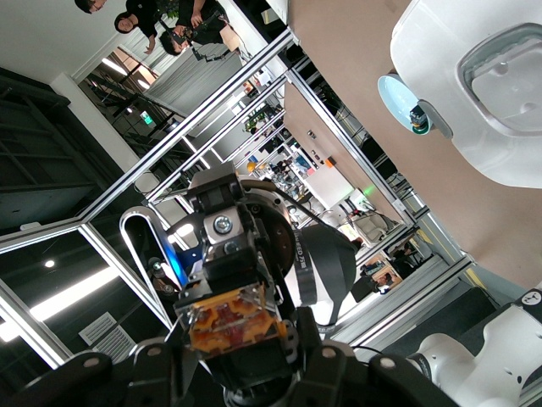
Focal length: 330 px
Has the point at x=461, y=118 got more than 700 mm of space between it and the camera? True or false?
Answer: false
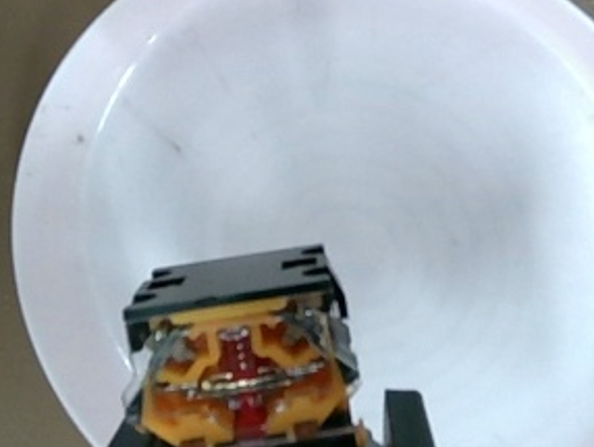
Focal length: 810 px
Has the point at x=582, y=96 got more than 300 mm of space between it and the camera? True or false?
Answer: false
